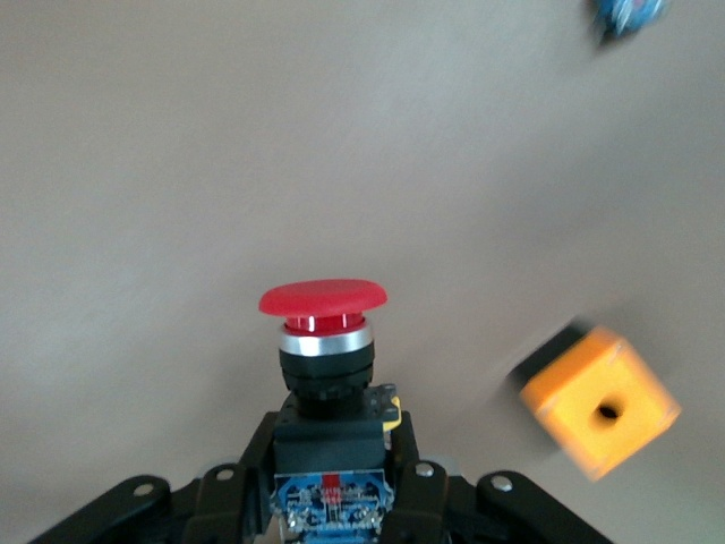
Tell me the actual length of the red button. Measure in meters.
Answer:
0.038 meters
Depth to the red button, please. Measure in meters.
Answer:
0.132 meters
